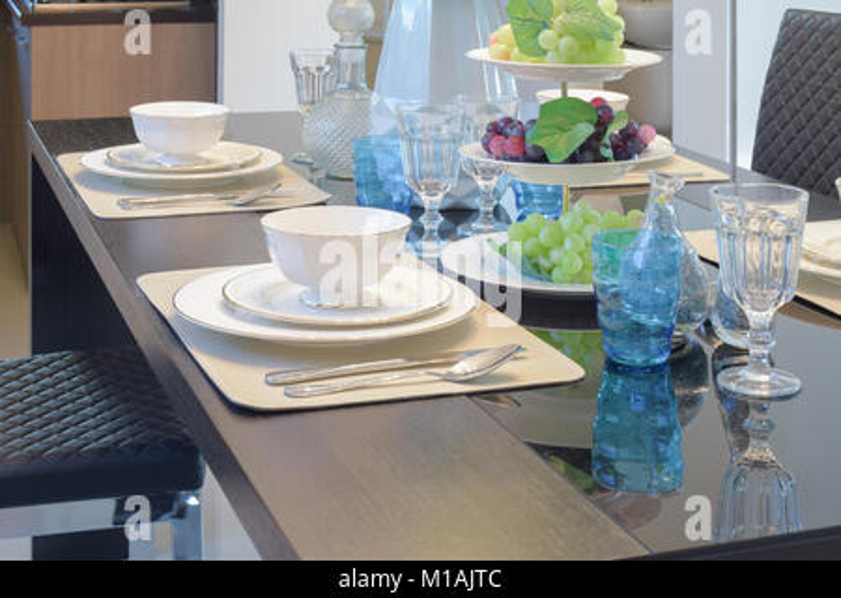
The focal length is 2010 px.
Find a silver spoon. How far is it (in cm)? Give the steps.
Position in the image: (451, 374)
Edge pixels: (286, 395), (522, 348)
Span in the image = √((522 - 286)² + (395 - 348)²) = 241 px
Physical span ≈ 20.5 cm
Depth = focal length × physical span / span in the image = 2010 × 20.5 / 241 = 171.0 cm
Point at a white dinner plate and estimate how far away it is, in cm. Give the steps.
Position in the image: (256, 327)
Edge pixels: (174, 305), (466, 316)
Span in the image = √((466 - 174)² + (316 - 305)²) = 292 px
Physical span ≈ 26.2 cm
Depth = focal length × physical span / span in the image = 2010 × 26.2 / 292 = 180.3 cm
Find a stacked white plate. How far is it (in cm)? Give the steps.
Position in the image: (313, 324)
Edge pixels: (174, 301), (473, 305)
Span in the image = √((473 - 174)² + (305 - 301)²) = 299 px
Physical span ≈ 27.0 cm
Depth = focal length × physical span / span in the image = 2010 × 27.0 / 299 = 181.5 cm
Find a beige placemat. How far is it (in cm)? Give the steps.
Position in the image: (268, 355)
Edge pixels: (178, 337), (582, 370)
Span in the image = √((582 - 178)² + (370 - 337)²) = 405 px
Physical span ≈ 35.3 cm
Depth = focal length × physical span / span in the image = 2010 × 35.3 / 405 = 175.2 cm
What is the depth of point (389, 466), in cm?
153.1
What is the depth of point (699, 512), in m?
1.460
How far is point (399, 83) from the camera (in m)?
2.399
